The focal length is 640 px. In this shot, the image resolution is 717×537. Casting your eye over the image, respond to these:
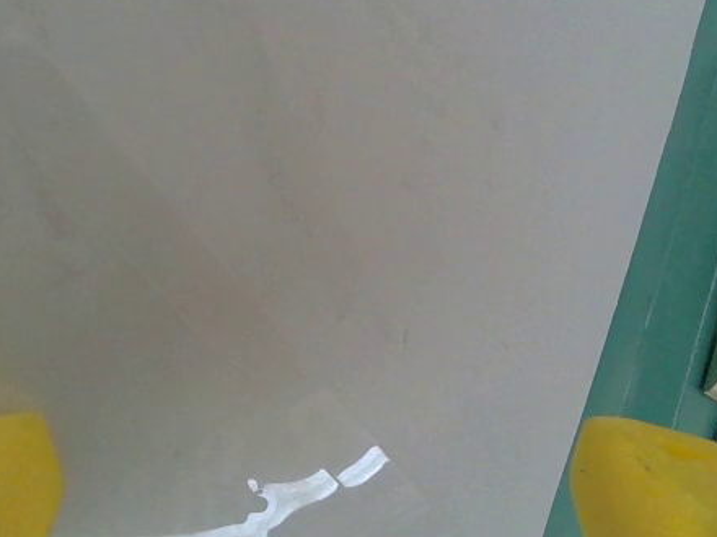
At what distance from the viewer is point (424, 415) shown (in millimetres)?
129

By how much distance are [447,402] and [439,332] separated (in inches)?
0.61

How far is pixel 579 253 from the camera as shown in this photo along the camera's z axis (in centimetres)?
14.6

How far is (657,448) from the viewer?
0.271 ft

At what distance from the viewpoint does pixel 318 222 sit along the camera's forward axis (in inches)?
4.21

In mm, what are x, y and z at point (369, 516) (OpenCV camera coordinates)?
(2, 48, 125)

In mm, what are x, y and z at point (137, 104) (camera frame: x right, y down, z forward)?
(-31, -23, 87)

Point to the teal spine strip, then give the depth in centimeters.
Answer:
(673, 220), 16.5 centimeters

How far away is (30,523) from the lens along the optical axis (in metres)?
0.09

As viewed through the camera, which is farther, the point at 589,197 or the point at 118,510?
the point at 589,197

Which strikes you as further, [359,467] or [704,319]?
[704,319]

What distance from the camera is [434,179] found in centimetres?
11.9

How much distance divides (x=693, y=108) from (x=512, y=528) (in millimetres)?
110

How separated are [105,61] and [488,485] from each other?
0.12 metres

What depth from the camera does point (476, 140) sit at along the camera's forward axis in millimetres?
123

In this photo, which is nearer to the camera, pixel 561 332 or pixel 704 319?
pixel 561 332

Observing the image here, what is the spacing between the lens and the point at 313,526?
0.12 meters

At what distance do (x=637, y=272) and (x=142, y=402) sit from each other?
121mm
